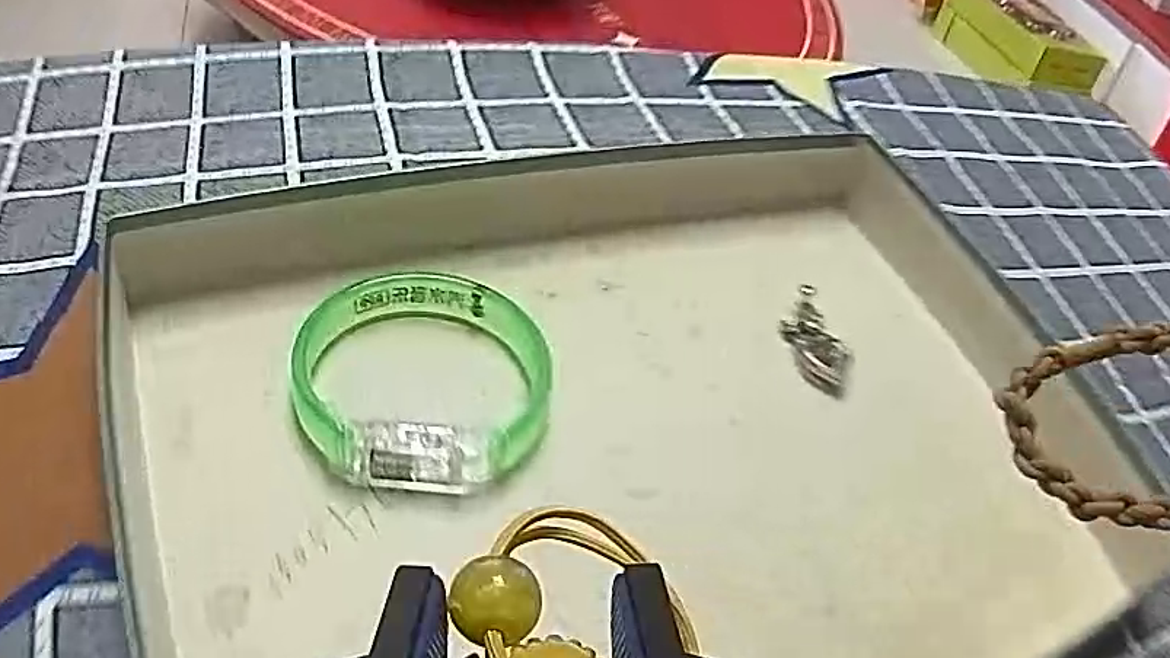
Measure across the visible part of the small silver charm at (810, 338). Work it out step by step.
Real size ~ 3.4 cm
Edge pixels: (792, 307), (841, 393)
Apparent size = sqrt((841 - 792)**2 + (393 - 307)**2) = 99 px
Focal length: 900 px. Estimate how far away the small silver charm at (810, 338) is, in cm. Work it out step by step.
Depth = focal length * real size / apparent size = 900 * 3.4 / 99 = 30.9 cm
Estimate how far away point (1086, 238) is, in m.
0.389
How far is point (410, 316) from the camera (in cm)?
27.6
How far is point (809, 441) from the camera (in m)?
0.269
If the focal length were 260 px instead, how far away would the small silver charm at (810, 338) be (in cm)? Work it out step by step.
Depth = focal length * real size / apparent size = 260 * 3.4 / 99 = 8.9 cm
